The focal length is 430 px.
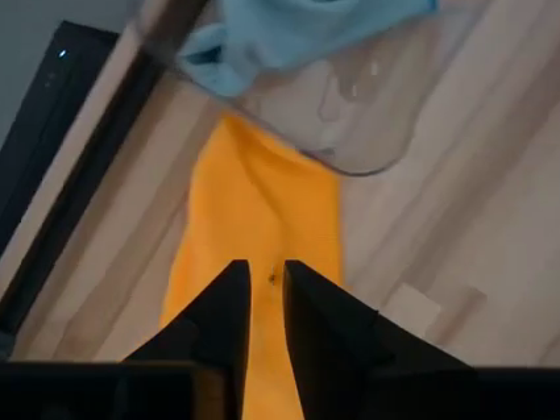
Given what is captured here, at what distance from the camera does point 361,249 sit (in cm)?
35.2

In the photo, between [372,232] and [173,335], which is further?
[372,232]

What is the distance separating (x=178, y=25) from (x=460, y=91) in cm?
22.1

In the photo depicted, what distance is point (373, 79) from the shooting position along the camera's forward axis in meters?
0.335

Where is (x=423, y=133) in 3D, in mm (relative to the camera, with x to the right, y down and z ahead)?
(110, -59, 344)

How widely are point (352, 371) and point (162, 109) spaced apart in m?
0.296

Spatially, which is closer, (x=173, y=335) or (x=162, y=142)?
(x=173, y=335)

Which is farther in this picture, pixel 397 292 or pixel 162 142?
pixel 397 292

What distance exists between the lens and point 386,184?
0.347 meters

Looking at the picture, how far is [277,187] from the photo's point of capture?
1.095 feet

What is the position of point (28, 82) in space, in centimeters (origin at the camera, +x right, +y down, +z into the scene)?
(-68.1, -34.7, 108.3)

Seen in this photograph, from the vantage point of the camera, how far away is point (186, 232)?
0.314 m

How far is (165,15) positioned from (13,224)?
53.2cm

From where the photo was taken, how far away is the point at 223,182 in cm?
31.8

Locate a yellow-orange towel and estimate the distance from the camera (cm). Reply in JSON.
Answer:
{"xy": [265, 220], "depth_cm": 32.6}

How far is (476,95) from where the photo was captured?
34.4cm

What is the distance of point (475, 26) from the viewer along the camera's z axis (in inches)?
13.25

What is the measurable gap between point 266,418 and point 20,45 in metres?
1.176
